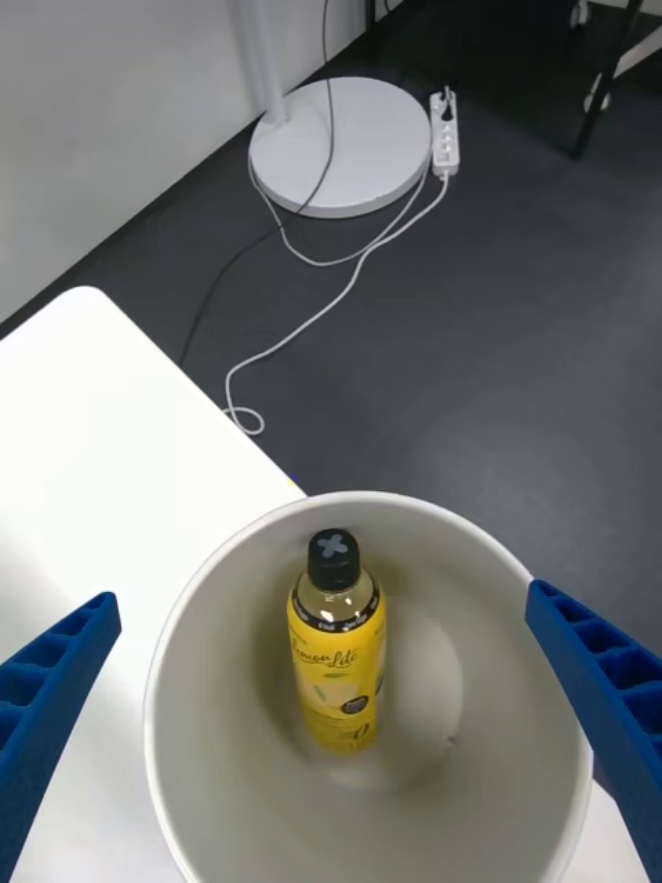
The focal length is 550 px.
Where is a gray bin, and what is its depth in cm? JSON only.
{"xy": [248, 771], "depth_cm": 34.0}
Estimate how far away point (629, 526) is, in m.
1.17
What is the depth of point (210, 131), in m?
1.72
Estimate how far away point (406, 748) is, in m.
0.41
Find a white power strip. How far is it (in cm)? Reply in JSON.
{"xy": [447, 133], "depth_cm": 164.8}
